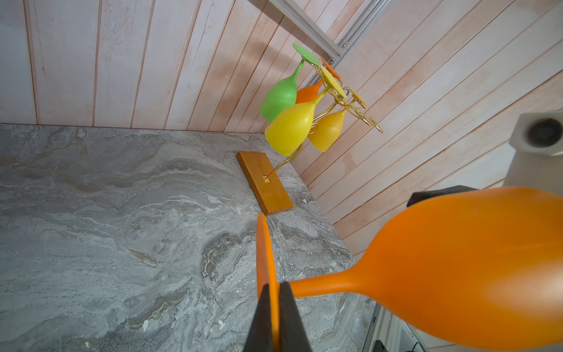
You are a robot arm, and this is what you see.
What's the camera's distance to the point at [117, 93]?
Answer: approx. 40.9 centimetres
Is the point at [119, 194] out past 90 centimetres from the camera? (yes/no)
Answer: no
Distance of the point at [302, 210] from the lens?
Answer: approx. 69.0 centimetres
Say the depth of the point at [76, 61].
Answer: approx. 33.5 centimetres
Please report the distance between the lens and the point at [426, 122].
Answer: approx. 60.8 centimetres
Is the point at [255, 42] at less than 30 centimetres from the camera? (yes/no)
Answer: no
